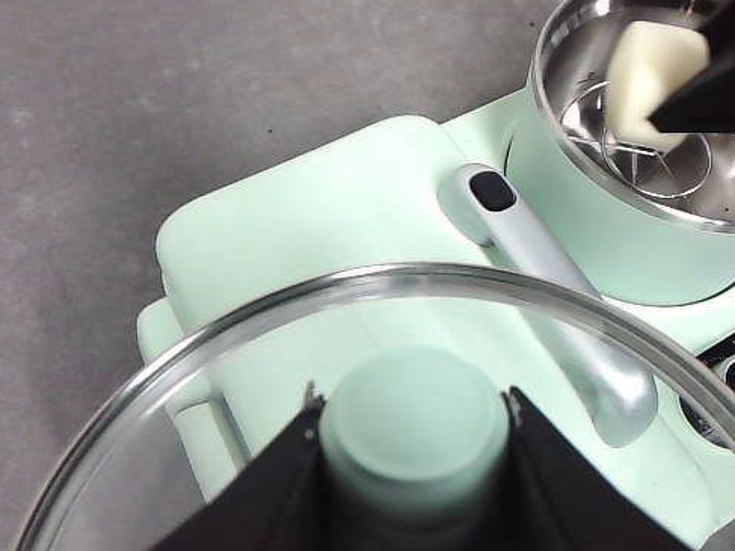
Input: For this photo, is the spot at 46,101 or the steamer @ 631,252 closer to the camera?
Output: The steamer @ 631,252
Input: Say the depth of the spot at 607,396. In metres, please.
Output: About 0.273 metres
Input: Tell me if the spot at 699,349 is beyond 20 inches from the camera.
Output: Nope
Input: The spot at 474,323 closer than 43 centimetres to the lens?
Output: Yep
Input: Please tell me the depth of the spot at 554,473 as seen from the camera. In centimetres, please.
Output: About 8.9 centimetres
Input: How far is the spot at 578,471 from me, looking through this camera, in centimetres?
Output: About 8.9 centimetres
